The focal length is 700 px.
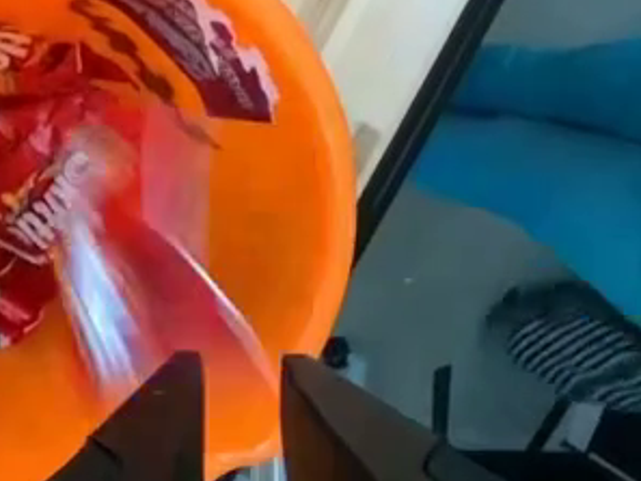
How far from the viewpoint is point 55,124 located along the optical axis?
20.7cm

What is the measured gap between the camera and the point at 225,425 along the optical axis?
0.208 meters

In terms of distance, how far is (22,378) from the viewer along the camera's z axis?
0.745 ft

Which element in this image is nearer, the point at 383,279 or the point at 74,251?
the point at 74,251

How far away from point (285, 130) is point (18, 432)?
0.415ft

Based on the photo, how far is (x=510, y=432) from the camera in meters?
2.021

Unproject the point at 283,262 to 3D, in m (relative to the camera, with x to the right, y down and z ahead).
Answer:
(-0.012, 0.007, 0.216)

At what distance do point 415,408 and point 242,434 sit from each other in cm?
162.4

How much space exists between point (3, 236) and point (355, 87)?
19.3 cm

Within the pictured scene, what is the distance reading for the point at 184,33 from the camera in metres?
0.189

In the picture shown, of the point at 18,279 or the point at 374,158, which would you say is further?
the point at 374,158

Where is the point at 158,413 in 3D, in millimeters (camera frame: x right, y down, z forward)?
(-19, 20, 79)

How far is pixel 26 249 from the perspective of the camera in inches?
9.09

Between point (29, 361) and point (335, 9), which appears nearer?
point (29, 361)

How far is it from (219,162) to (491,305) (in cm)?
162.5

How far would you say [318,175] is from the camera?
19.8cm

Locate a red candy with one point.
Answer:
[134,277]

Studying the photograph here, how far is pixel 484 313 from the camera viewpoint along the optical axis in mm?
1789
